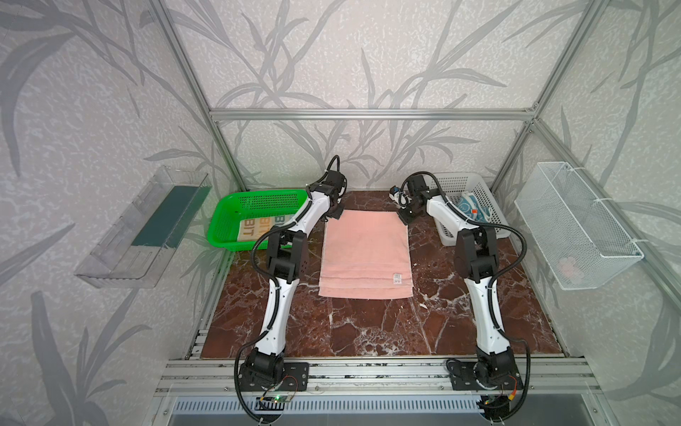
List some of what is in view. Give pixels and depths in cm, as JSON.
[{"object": "aluminium cage frame", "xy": [217, 116], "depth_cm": 95.5}, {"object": "white wire mesh basket", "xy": [581, 252], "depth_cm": 77.6}]
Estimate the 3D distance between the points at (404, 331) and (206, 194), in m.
0.74
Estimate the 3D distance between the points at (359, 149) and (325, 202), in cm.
43.7
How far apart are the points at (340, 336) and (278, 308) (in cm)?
27.5
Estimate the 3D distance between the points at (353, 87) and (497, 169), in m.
0.75
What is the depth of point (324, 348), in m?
0.81
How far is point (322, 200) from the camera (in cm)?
76.0
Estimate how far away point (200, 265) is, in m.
0.95
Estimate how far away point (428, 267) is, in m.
0.99
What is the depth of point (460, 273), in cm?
67.1
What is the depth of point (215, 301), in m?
0.92
